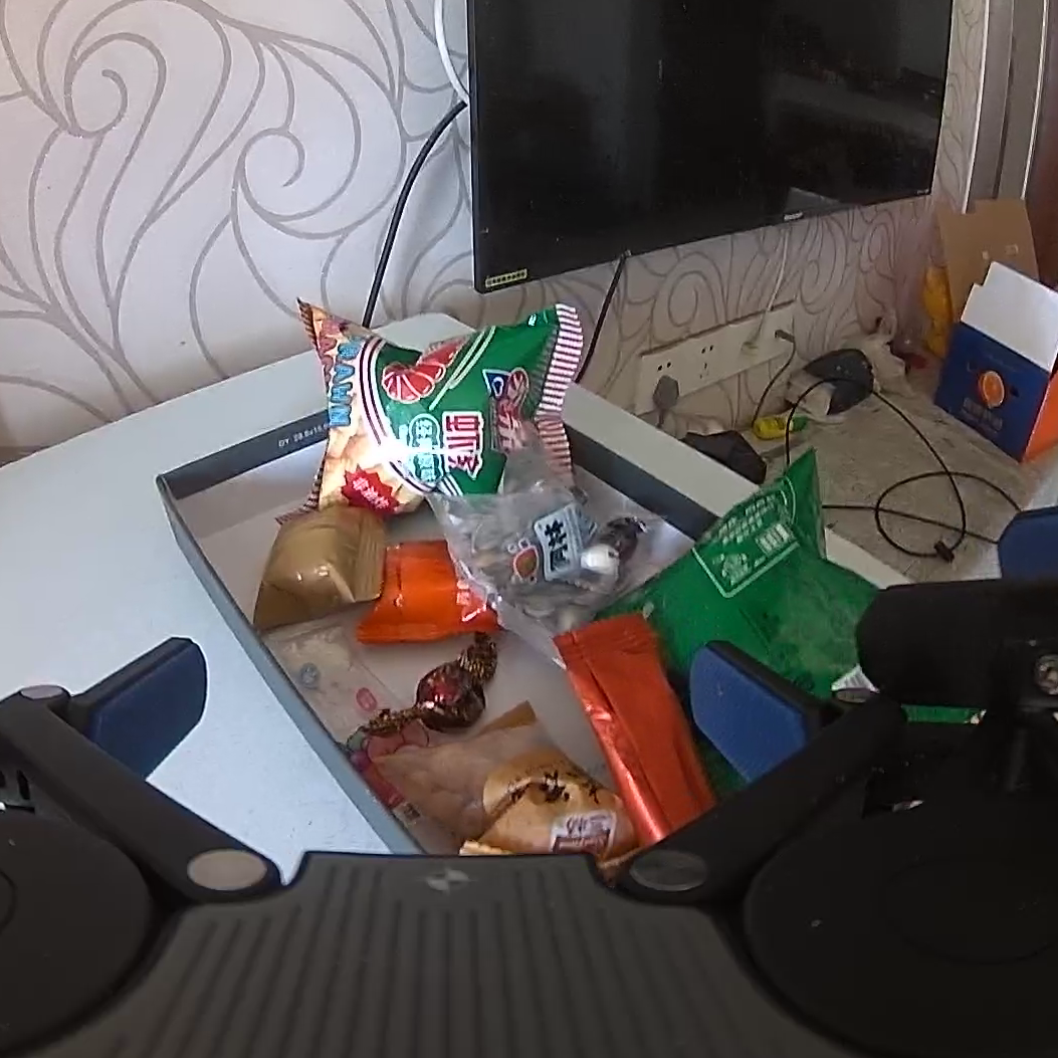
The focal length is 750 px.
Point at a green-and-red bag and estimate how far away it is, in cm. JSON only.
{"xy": [438, 419], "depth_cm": 29.9}
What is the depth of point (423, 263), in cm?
65.8
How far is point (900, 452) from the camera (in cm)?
101.0
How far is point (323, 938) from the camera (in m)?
0.048
